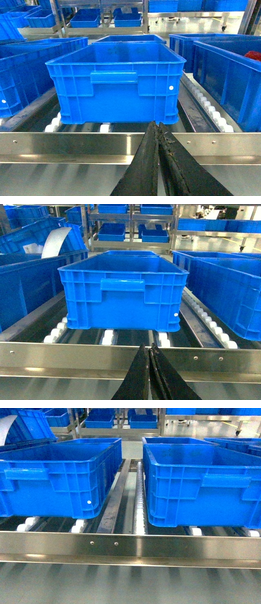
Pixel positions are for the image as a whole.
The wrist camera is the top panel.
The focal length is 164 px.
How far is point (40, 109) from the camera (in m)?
0.50
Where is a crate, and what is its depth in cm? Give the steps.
Position in the image: (114, 86)
Opposite edges: (52, 79), (179, 79)
Span in pixels = 179 − 52 = 127 px
Actual span ≈ 28.9 cm
Depth = focal length × actual span / span in pixels = 164 × 28.9 / 127 = 37.3 cm
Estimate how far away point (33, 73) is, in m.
0.56
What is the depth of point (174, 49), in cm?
94.8
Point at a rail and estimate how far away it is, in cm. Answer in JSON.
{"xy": [74, 147], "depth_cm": 37.3}
